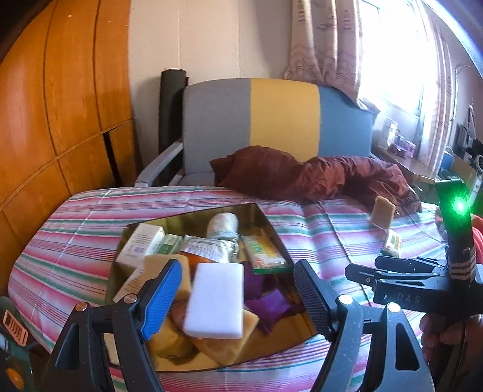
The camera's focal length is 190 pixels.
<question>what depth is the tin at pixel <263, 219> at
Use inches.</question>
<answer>Its depth is about 13.6 in.</answer>
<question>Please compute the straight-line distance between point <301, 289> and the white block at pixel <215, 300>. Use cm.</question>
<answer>It's about 11.2 cm.</answer>
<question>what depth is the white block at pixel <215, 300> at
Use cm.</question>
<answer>I'd estimate 17.7 cm.</answer>
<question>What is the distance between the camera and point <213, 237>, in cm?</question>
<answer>It's 31.0 cm away.</answer>
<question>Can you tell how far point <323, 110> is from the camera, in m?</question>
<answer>About 0.820 m from the camera.</answer>
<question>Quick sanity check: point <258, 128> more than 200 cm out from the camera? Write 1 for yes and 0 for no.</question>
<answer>0</answer>
